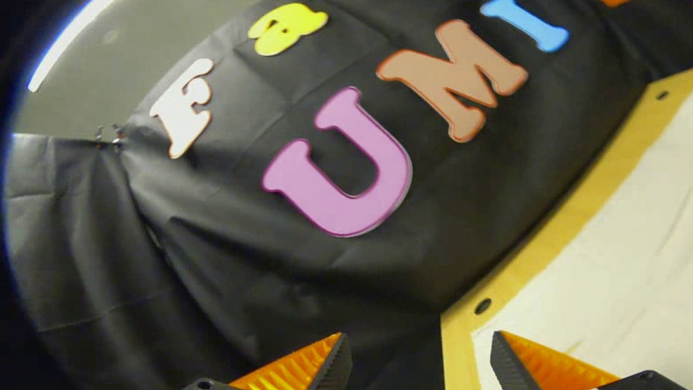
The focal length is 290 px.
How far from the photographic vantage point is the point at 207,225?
718 millimetres

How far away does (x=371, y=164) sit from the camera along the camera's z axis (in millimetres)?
627

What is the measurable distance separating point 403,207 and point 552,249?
0.37 meters

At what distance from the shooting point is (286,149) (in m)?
0.70

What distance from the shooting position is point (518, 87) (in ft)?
1.96

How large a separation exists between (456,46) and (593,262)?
67.9 centimetres

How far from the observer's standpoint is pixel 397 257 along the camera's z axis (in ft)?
2.04

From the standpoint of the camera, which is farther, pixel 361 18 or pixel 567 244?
pixel 361 18

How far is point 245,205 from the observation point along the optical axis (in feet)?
2.32

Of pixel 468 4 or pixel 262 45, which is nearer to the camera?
pixel 468 4

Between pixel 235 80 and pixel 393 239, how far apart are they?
0.73m

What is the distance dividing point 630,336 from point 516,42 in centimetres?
84.2

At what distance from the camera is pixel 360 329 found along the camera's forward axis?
64.8cm

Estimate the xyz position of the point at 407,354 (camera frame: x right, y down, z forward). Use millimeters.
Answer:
(141, 489, 643)

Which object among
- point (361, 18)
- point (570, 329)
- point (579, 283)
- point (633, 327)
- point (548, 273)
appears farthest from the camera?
point (361, 18)

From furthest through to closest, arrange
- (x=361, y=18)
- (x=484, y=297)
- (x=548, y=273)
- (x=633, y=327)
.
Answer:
(x=361, y=18) > (x=484, y=297) > (x=548, y=273) > (x=633, y=327)

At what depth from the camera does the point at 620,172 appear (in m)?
0.44

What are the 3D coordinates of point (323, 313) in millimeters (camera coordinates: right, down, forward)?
(-70, 328, 648)

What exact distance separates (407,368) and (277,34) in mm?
1219

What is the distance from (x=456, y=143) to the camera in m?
0.61

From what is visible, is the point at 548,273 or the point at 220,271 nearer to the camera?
the point at 548,273

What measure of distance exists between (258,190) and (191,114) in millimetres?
446

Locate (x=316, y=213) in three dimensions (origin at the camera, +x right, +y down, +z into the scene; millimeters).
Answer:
(-70, 48, 653)
